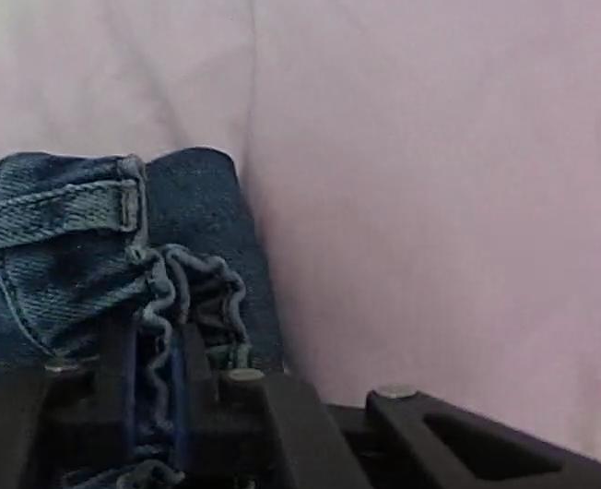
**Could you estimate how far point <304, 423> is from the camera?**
86 mm

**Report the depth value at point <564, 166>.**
178 mm

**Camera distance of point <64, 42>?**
283 mm

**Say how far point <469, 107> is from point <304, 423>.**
133 mm

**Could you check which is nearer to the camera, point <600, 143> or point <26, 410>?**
point <26, 410>

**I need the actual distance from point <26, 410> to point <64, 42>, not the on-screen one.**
240 mm

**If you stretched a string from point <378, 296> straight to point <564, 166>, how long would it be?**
62 mm

